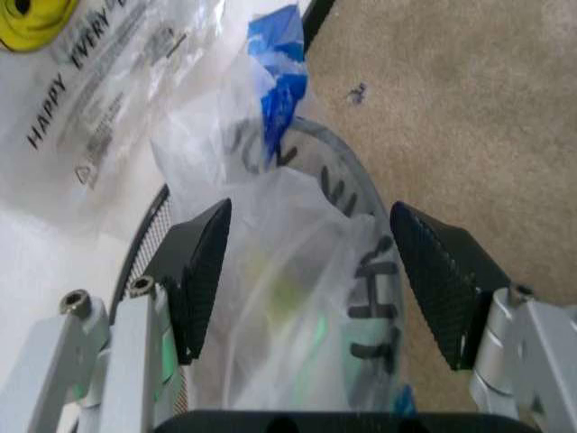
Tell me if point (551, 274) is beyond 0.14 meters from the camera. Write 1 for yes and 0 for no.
1
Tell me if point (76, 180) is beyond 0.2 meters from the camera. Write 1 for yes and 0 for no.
1
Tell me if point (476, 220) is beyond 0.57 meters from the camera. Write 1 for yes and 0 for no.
0
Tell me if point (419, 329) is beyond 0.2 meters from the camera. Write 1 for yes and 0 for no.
1
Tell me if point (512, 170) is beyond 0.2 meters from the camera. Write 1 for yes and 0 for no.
1
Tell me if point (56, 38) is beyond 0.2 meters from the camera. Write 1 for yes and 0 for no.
1
